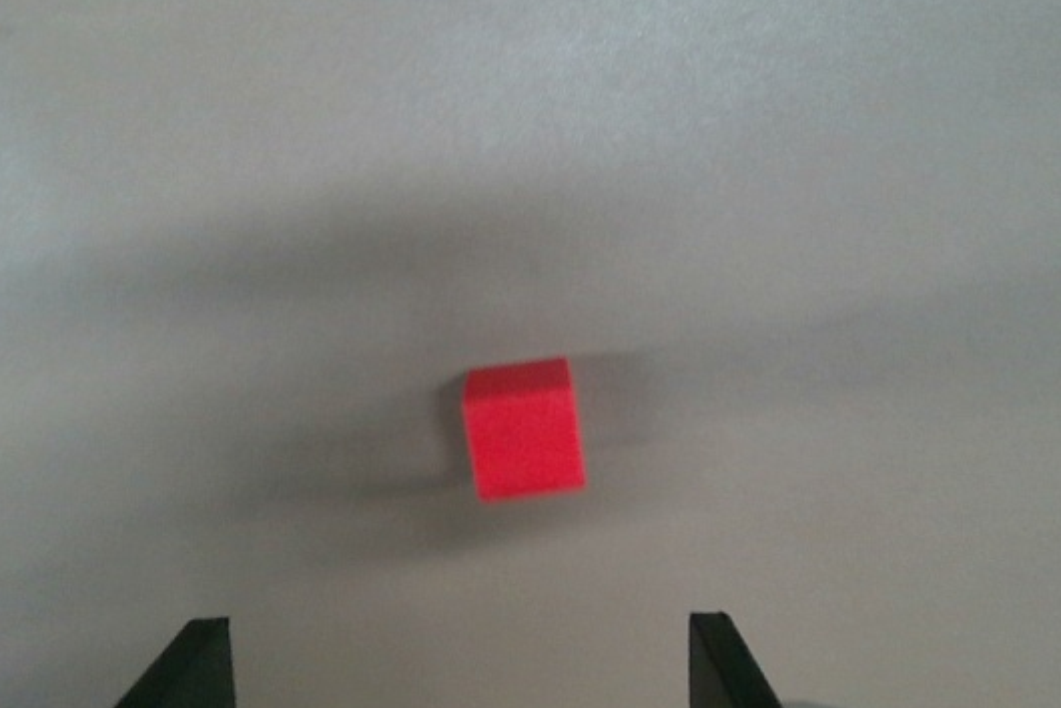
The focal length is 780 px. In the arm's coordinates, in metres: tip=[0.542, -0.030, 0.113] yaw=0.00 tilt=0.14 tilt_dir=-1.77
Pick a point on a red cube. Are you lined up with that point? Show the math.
Red cube: pixel (518, 408)
Going straight down, the gripper lands at: (483, 462)
Error right in the picture: about 0.011 m
Error up in the picture: about 0.018 m
Picture right, in the arm's axes = (cos(yaw), sin(yaw)) = (cos(0.00), sin(0.00)) = (1.000, 0.000)
Picture up, in the arm's axes = (-sin(yaw), cos(yaw)) = (0.000, 1.000)
Move = error right * picture right + error up * picture up = 0.011 * (1.000, 0.000) + 0.018 * (0.000, 1.000) = (0.011, 0.018) m
Goal = tip + move = (0.542, -0.030) + (0.011, 0.018) = (0.553, -0.012) m
Length of the move = sqrt(0.011^2 + 0.018^2) = 0.021 m
Lined up (within 0.02 m)? 0.021 >= 0.02, so no
